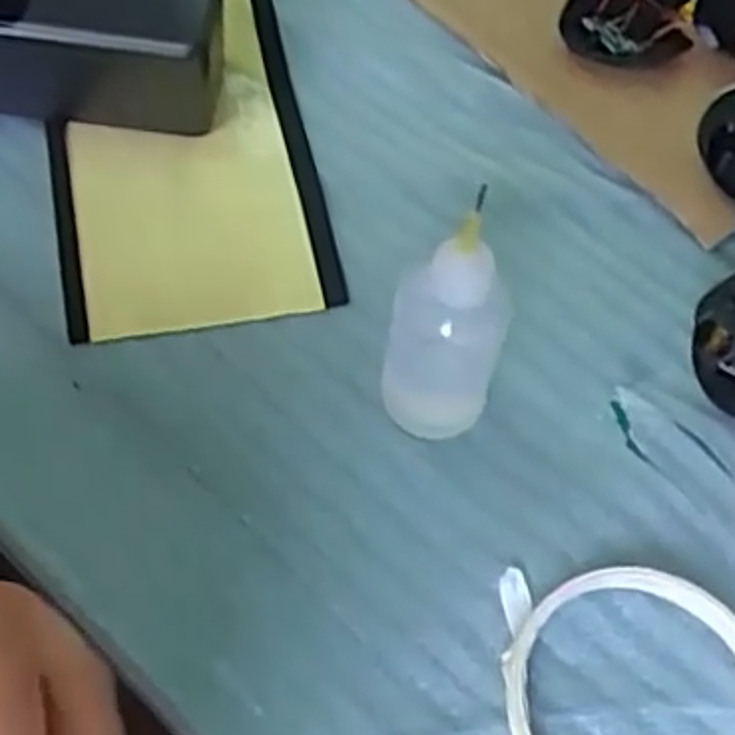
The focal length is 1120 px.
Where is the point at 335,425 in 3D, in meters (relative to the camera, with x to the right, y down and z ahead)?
(-0.012, 0.021, 0.411)

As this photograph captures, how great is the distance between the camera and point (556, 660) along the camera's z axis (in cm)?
36.8

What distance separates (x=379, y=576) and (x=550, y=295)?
0.139 m

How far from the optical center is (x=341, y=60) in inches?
20.54

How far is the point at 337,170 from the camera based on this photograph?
1.620 ft

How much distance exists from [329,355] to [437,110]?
0.486 ft

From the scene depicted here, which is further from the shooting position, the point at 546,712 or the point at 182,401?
the point at 182,401

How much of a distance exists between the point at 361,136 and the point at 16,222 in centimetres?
15.6

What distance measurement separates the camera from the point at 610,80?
1.721 feet

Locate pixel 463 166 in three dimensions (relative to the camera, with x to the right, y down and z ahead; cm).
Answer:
(4.1, -8.8, 49.0)

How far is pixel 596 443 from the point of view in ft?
1.349

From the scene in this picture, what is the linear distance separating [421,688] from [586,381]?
0.134 meters

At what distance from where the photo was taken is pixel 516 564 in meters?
0.383

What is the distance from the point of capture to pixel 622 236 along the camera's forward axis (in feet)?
1.526

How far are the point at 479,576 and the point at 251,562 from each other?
77 millimetres

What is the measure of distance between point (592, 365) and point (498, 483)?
2.46 inches

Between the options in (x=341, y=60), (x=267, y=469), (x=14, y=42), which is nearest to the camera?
(x=267, y=469)

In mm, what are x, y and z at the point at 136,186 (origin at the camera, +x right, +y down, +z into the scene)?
(-105, -82, 503)

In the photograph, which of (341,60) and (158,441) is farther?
(341,60)

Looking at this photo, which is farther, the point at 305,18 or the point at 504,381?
the point at 305,18

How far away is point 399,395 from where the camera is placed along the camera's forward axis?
0.401m

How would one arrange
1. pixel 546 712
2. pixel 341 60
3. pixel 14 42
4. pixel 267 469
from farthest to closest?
pixel 341 60 → pixel 14 42 → pixel 267 469 → pixel 546 712

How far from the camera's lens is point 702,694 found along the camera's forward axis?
365mm
